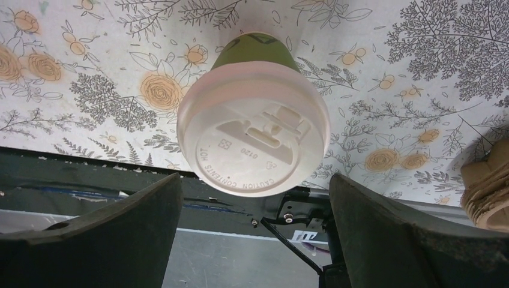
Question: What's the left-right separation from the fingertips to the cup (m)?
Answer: Left: 0.001 m.

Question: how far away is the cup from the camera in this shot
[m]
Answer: 0.131 m.

